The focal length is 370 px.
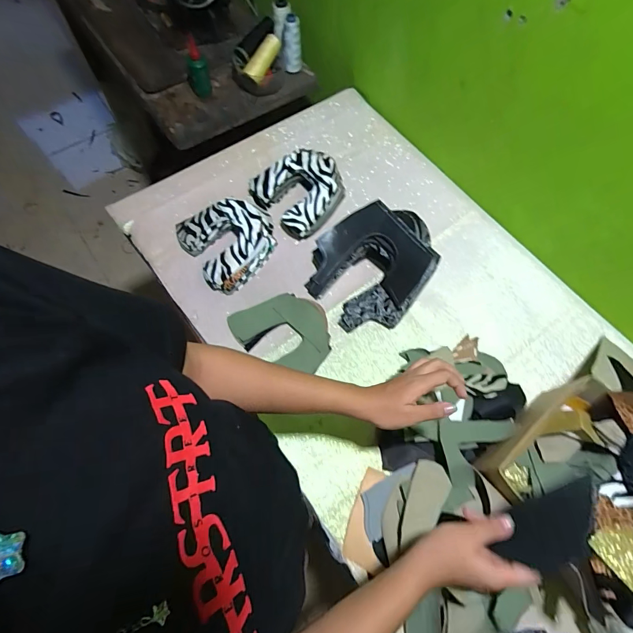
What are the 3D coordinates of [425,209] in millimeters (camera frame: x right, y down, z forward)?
(225, -221, 771)

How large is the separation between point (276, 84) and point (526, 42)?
1.764 ft

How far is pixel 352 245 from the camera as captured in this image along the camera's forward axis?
2.155 ft

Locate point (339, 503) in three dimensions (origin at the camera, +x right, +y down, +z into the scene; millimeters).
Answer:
(34, 276, 550)

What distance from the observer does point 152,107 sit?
0.842 metres

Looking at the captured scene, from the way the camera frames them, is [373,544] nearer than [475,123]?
Yes

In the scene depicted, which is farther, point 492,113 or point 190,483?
point 492,113

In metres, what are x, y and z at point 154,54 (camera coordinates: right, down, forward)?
(-0.367, -0.594, 0.847)

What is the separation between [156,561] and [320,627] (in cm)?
24.9

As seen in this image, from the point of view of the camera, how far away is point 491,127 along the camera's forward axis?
66.0cm

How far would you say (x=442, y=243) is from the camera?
73.6 centimetres

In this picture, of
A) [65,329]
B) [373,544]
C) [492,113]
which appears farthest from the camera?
[492,113]

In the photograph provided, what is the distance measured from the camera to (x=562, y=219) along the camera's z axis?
0.650 meters

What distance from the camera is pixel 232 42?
913 mm

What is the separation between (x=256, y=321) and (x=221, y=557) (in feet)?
1.474

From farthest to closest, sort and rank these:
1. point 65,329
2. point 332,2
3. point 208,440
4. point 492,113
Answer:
point 332,2 → point 492,113 → point 208,440 → point 65,329

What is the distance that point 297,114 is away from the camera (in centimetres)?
83.7

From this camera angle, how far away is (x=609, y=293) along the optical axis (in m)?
0.649

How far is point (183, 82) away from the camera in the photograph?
861 mm

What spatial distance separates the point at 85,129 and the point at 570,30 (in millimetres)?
1934

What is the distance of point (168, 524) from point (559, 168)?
723mm

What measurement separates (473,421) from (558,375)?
182 millimetres

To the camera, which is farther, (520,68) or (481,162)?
(481,162)
